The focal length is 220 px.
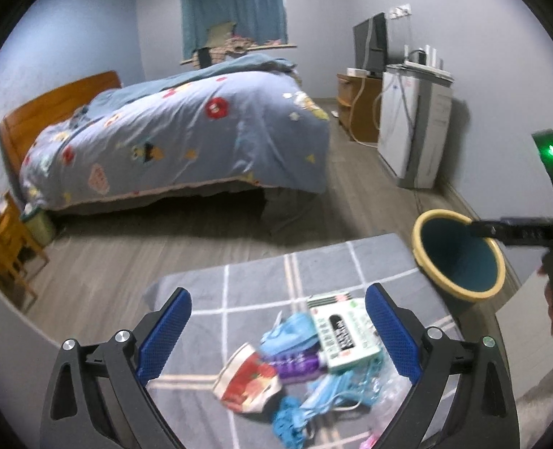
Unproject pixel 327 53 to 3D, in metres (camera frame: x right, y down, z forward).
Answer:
(0.683, -2.313, 2.293)

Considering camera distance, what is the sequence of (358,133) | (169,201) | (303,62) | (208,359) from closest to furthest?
(208,359)
(169,201)
(358,133)
(303,62)

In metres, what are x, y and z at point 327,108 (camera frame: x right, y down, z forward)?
(0.613, -1.427, 2.404)

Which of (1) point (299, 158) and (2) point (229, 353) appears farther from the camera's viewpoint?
(1) point (299, 158)

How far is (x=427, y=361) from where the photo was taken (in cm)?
5.0

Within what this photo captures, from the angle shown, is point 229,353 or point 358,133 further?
point 358,133

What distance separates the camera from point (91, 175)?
743 mm

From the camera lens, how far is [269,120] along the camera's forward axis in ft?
1.993

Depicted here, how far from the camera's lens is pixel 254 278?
39.5 cm

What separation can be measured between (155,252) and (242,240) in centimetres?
35.6

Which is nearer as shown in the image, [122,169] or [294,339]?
[294,339]

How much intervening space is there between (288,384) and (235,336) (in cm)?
11.3

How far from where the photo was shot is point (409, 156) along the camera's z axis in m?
0.887

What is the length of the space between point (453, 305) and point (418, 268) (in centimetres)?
11.3

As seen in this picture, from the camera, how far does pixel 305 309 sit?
342mm

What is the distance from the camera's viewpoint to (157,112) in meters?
0.633

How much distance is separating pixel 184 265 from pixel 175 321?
2.307 feet

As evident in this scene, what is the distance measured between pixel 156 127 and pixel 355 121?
51.31 inches

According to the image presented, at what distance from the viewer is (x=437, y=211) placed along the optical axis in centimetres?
44.0

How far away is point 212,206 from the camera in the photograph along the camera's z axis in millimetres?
972

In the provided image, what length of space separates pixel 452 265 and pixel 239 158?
72.1cm

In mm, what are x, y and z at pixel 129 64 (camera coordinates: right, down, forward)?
(-2109, -2291, 2007)

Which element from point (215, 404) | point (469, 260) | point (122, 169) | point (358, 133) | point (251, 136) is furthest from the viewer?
point (358, 133)
